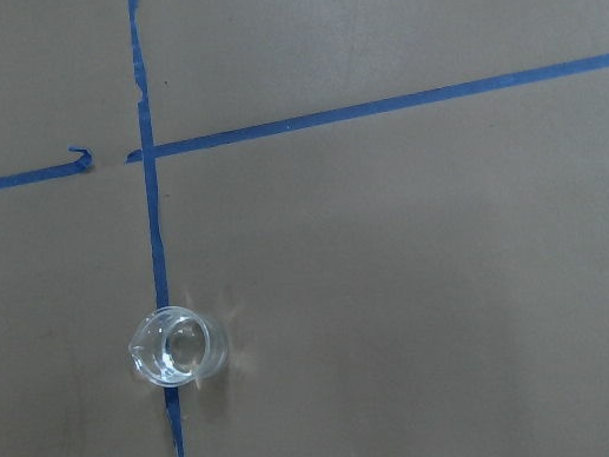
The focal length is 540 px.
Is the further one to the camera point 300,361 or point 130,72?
point 130,72

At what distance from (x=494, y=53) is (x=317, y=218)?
7.23 inches

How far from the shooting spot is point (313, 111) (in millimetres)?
423

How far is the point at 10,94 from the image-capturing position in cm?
45.6

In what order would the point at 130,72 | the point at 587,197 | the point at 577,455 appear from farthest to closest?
the point at 130,72 → the point at 587,197 → the point at 577,455

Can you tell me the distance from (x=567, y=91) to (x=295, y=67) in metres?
0.20

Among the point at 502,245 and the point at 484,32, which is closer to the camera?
the point at 502,245

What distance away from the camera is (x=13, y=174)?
0.44 m

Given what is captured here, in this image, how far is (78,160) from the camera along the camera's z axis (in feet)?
1.43

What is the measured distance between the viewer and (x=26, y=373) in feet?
1.34

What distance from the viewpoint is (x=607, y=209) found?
1.262 ft

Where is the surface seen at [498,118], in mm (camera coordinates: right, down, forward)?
(144, -82, 406)

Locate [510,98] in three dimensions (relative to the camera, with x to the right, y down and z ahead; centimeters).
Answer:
(15.3, -9.7, 40.8)

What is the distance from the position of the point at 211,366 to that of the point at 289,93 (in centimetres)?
21.5

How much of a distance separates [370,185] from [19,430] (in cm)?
31.8

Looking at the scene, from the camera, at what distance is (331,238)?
1.320 feet

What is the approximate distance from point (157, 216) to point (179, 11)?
0.575 feet

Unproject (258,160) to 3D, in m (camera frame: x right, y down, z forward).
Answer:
(-0.036, -0.052, 0.420)

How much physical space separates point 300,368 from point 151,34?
297mm

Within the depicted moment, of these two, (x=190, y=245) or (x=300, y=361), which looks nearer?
(x=300, y=361)

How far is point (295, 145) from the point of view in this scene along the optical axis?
0.42m

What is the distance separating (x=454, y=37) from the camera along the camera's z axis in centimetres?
42.2

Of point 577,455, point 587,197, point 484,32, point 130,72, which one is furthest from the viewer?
point 130,72
